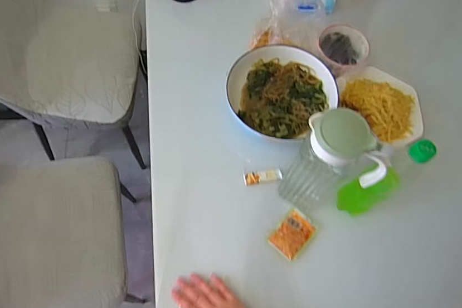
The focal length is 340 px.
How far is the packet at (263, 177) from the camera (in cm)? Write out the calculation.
Edges: (244, 180), (282, 174)
Actual size ≈ 8.0 cm
Size in the image = √((282 - 244)² + (180 - 174)²) = 38 px
Distance from the camera = focal length · actual size / size in the image = 340 · 8.0 / 38 = 71.6 cm
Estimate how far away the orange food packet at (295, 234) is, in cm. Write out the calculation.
Edges: (307, 217), (278, 252)
Actual size ≈ 8.8 cm
Size in the image = √((307 - 278)² + (252 - 217)²) = 45 px
Distance from the camera = focal length · actual size / size in the image = 340 · 8.8 / 45 = 66.5 cm
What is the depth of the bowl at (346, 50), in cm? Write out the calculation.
Edges: (318, 49), (369, 49)
Actual size ≈ 11.5 cm
Size in the image = 369 - 318 = 51 px
Distance from the camera = focal length · actual size / size in the image = 340 · 11.5 / 51 = 76.7 cm
